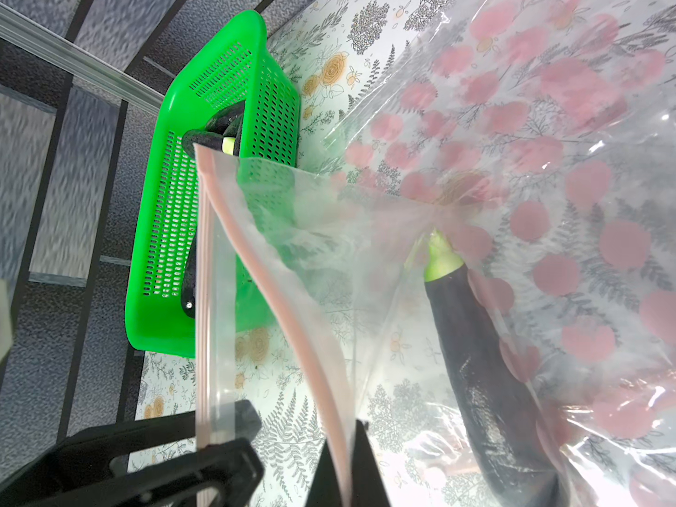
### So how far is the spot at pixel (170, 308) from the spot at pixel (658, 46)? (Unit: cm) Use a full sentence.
The estimated distance from the spot at pixel (658, 46) to the spot at pixel (170, 308) is 55.3 cm.

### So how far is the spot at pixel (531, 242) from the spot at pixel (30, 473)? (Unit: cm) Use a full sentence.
The estimated distance from the spot at pixel (30, 473) to the spot at pixel (531, 242) is 28.4 cm.

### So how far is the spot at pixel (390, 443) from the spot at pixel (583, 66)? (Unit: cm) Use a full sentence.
The estimated distance from the spot at pixel (583, 66) to the spot at pixel (390, 443) is 30.9 cm.

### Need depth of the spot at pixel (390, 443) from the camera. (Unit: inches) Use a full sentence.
The estimated depth of the spot at pixel (390, 443) from the camera is 10.3 in.

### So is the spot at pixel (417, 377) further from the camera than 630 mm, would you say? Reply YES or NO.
NO

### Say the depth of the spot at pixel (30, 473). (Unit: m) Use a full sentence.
Measured from the camera, the spot at pixel (30, 473) is 0.108 m away.

